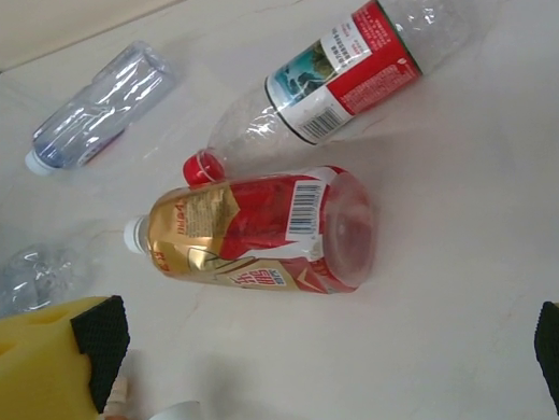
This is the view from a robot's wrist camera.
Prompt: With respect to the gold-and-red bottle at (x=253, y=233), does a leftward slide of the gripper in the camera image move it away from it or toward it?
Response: Toward it.

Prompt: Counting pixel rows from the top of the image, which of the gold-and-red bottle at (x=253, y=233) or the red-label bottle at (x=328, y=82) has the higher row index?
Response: The gold-and-red bottle.

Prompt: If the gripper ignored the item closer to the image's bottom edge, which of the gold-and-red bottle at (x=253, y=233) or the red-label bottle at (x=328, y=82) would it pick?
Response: The red-label bottle.

